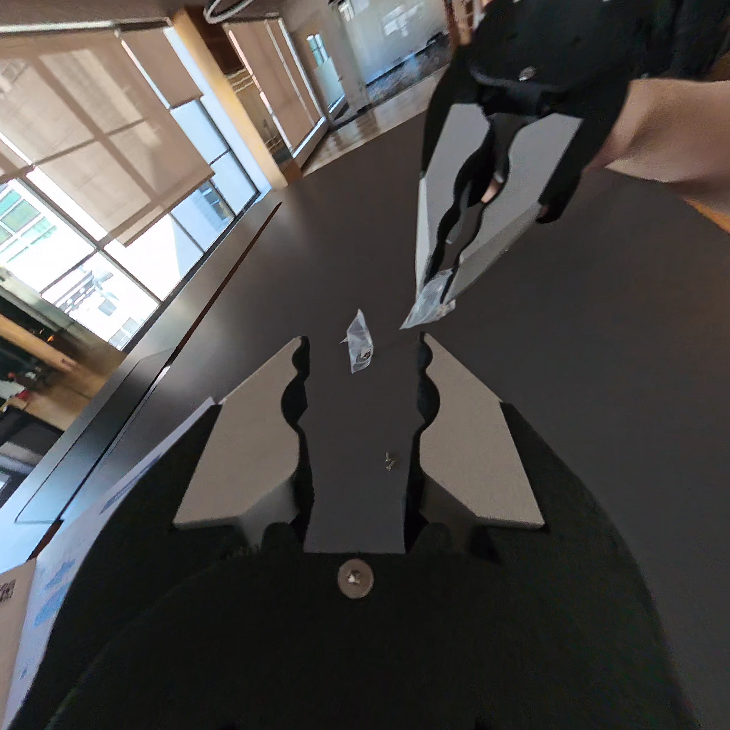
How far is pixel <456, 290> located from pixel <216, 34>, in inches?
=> 290.0 in
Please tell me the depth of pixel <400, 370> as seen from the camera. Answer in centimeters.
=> 24.4 cm
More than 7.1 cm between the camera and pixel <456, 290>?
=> yes
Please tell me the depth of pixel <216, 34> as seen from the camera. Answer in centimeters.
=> 483.0 cm
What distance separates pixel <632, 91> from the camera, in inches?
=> 7.5 in
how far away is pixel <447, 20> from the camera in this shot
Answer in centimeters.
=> 487.9 cm
